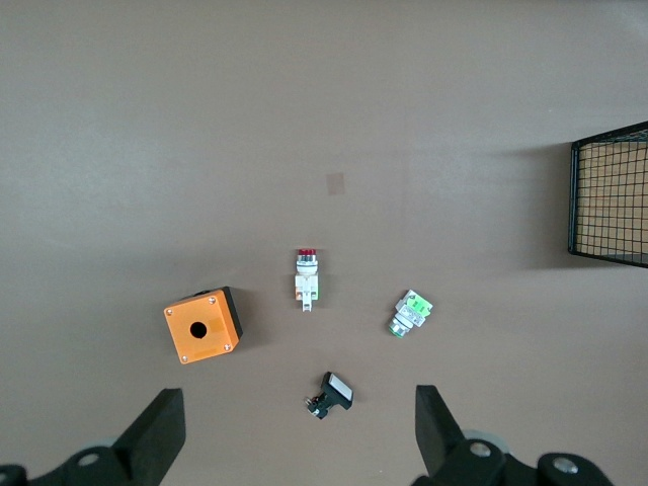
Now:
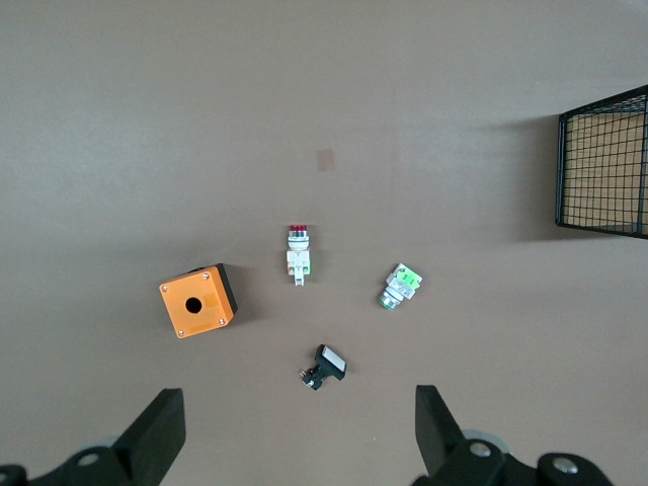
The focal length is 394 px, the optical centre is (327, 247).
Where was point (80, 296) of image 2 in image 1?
[82, 317]
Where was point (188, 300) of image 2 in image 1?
[193, 324]
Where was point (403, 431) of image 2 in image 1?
[411, 464]
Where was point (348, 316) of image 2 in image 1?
[356, 343]
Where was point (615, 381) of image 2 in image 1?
[631, 415]
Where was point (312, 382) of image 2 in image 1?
[317, 410]
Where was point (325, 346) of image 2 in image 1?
[332, 374]
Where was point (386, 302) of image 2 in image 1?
[395, 329]
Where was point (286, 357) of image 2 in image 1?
[291, 384]
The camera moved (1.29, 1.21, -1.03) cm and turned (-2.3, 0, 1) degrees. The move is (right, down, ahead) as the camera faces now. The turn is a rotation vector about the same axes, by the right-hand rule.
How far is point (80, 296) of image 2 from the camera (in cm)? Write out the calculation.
Match in image 1: (82, 317)
Lens distortion: small
Without the rotation = (82, 317) rotated by (2.3, 0, -1) degrees = (85, 305)
Shift in y = 305 - 296 = 9 px, too small to triangulate
Depth ≈ 57.8 cm
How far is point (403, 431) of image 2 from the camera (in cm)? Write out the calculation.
Match in image 1: (411, 464)
Lens distortion: small
Without the rotation = (411, 464) rotated by (2.3, 0, -1) degrees = (413, 442)
Shift in y = 442 - 431 = 11 px
Pixels from centre = 442 - 247 = 195 px
Depth = (focal length × move down - pixels from centre × move ahead) / shift = (394 × 1.21 - 195 × (-1.03)) / 11 = (476.74 - (-200.85)) / 11 = 677.59 / 11 = 61.6 cm
